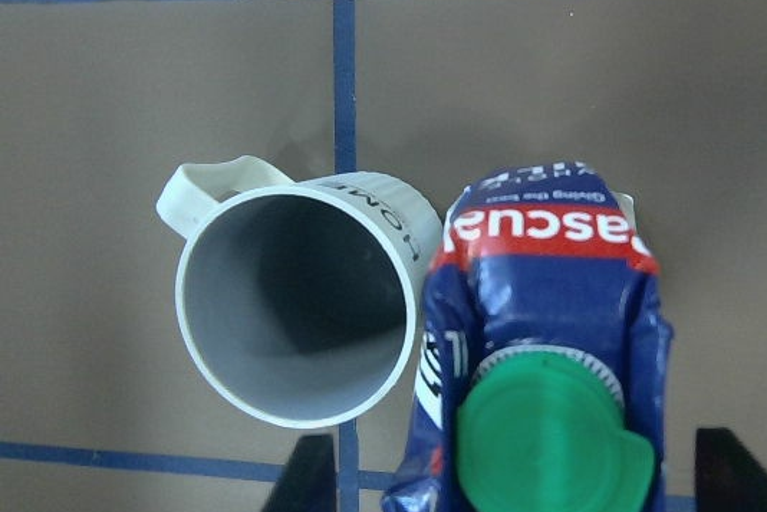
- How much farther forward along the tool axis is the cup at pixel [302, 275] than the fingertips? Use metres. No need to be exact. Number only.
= 0.14
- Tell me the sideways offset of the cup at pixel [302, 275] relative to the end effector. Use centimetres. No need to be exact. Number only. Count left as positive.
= 8
